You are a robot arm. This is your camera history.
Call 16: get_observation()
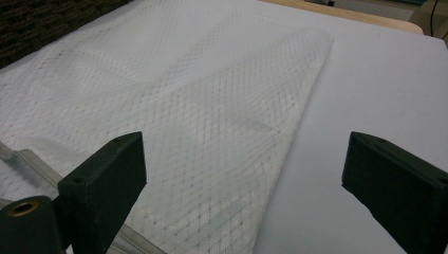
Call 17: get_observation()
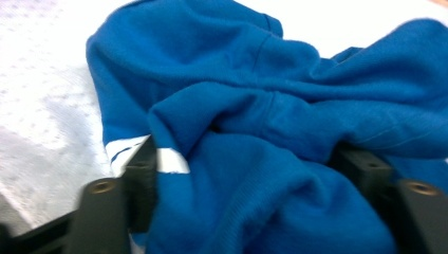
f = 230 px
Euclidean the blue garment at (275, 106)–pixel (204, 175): 3.6 cm
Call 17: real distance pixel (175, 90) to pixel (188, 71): 0.9 cm
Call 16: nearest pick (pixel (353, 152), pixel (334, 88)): pixel (353, 152)
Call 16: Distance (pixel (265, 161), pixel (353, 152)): 8.2 cm
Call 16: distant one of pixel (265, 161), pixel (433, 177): pixel (265, 161)
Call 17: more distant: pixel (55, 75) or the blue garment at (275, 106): pixel (55, 75)
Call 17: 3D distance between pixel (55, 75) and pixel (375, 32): 24.5 cm
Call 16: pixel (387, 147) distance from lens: 8.0 cm
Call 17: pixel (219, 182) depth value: 7.1 cm
